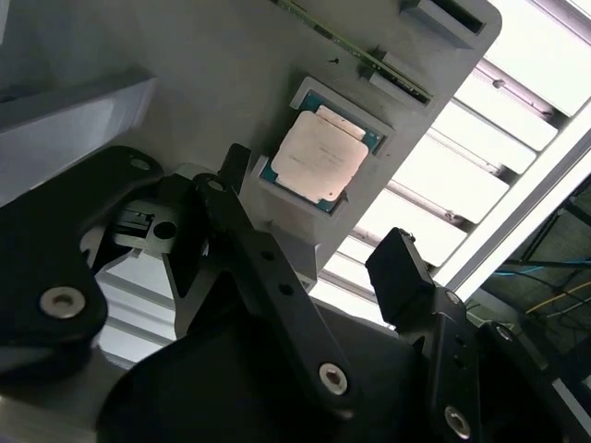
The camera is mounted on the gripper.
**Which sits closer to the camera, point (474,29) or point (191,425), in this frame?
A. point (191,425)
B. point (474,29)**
A.

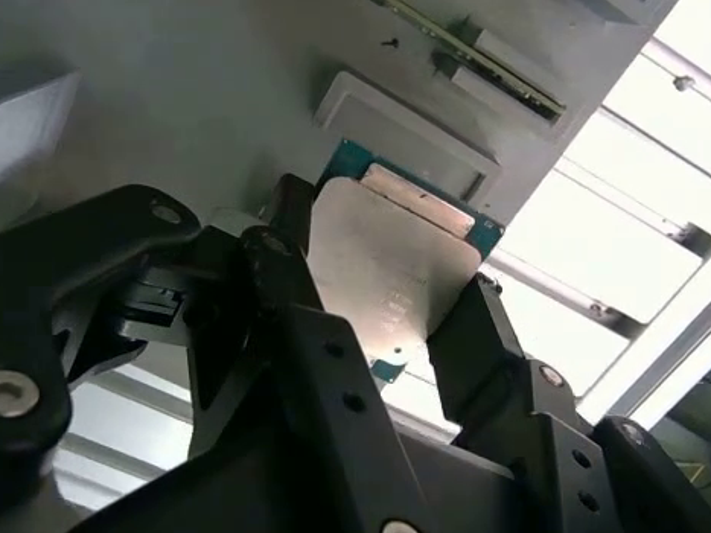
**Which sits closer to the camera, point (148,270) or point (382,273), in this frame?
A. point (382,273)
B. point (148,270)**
B.

